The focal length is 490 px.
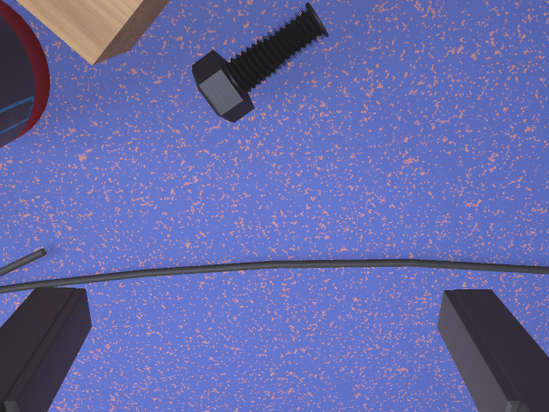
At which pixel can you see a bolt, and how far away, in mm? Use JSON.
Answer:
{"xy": [253, 65], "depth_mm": 192}

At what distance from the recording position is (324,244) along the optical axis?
0.25m

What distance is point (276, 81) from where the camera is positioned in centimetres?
21.4

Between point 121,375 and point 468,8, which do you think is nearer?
point 468,8

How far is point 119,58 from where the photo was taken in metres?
0.21

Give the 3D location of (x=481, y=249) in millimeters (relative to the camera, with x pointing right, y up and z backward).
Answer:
(105, -22, -247)

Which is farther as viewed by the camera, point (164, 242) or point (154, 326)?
point (154, 326)

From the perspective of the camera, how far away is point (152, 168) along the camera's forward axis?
230mm

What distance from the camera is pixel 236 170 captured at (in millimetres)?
230

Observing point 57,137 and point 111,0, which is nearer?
point 111,0

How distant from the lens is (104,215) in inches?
9.42

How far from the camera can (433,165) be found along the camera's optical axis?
229 mm

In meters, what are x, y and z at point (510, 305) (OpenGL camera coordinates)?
(0.126, -0.053, -0.261)

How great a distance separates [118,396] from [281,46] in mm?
217

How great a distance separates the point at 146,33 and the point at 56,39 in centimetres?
3.8

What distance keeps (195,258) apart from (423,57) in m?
0.14

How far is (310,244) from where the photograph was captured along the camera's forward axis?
9.68 inches

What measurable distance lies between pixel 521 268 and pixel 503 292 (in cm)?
1.8
